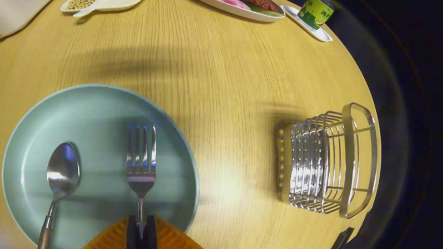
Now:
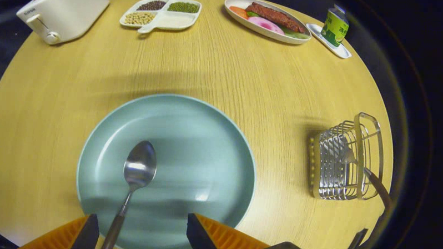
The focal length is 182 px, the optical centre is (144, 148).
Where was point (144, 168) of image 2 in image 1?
[62, 176]
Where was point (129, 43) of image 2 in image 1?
[66, 29]
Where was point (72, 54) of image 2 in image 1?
[11, 48]
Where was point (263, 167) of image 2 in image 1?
[215, 168]
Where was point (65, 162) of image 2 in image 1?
out of view
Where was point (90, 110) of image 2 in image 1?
[18, 109]
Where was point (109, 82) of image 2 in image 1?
[38, 75]
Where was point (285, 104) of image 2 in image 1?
[246, 89]
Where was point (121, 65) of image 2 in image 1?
[52, 54]
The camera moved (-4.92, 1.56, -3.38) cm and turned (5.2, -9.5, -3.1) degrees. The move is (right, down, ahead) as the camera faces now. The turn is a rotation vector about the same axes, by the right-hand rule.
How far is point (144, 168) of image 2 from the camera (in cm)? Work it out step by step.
Match in image 1: (62, 176)
Lens distortion: too large to triangulate
Estimated depth ≈ 20.8 cm
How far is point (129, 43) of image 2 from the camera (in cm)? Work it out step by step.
Match in image 1: (66, 29)
Lens distortion: too large to triangulate
Estimated depth ≈ 28.2 cm
